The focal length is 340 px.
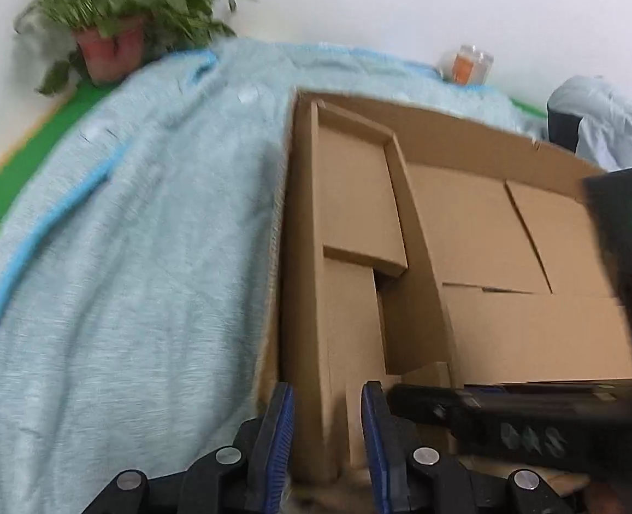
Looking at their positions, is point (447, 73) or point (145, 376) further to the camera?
point (447, 73)

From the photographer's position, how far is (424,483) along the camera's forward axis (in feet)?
0.211

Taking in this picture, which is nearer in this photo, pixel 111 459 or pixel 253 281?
pixel 111 459

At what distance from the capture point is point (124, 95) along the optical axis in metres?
0.404

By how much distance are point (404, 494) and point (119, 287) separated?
0.807ft

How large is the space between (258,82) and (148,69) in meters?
0.200

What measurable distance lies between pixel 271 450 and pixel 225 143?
352mm

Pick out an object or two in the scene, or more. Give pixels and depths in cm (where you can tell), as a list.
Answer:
- light blue blanket [111, 279]: 23.3 cm
- potted plant [122, 17]

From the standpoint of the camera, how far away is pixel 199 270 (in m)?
0.247

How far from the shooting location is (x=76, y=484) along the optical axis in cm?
13.4

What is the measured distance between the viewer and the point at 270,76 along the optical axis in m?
0.520

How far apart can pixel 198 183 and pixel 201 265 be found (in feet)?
0.344

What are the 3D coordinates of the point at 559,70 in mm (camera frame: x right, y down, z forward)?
(711, -600, 701)

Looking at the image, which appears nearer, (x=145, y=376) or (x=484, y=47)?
(x=145, y=376)

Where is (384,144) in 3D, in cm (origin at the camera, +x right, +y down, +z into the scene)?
(5.9, -10.0, 28.3)

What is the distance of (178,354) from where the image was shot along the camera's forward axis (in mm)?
205

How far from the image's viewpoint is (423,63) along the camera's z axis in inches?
30.18

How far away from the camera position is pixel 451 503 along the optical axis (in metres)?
0.054
